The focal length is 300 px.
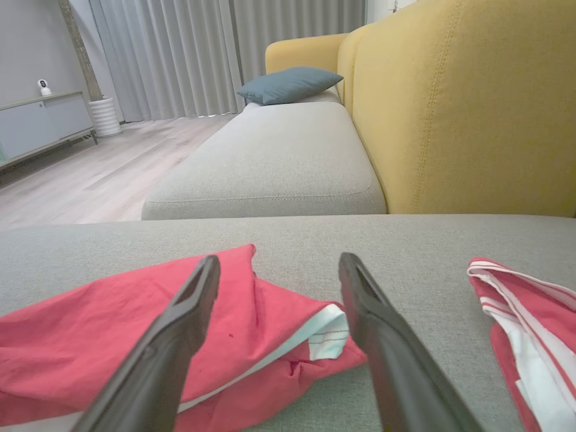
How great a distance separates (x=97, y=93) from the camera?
3108mm

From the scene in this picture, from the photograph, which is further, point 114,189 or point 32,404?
point 114,189

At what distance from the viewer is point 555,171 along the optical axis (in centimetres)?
48.6

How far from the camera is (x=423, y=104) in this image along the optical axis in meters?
0.493

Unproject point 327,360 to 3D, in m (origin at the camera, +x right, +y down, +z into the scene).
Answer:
(0.026, 0.093, 0.184)

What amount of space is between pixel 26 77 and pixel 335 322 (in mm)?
3500

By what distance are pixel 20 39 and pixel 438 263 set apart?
3608 millimetres

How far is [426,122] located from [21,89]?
3.320 metres

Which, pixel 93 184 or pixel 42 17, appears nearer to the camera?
pixel 93 184

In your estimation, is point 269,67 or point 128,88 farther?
point 128,88

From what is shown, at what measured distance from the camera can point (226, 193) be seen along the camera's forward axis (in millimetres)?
646

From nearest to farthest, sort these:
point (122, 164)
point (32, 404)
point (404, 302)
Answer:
1. point (32, 404)
2. point (404, 302)
3. point (122, 164)

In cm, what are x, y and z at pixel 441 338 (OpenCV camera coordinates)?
(12.3, 9.9, 23.4)

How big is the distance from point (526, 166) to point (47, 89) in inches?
139.30

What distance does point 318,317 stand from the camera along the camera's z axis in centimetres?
18.6

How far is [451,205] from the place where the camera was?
20.94 inches

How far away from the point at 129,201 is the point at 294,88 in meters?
1.063

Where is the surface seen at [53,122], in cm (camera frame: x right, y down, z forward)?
(-195.6, -78.3, 239.9)

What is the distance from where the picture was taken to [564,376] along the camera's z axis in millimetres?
168

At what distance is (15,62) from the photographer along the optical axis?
2395 mm

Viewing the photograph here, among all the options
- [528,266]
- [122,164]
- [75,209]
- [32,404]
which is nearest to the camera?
[32,404]

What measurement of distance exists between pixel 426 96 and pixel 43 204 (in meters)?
1.978

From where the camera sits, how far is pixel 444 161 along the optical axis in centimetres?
50.4
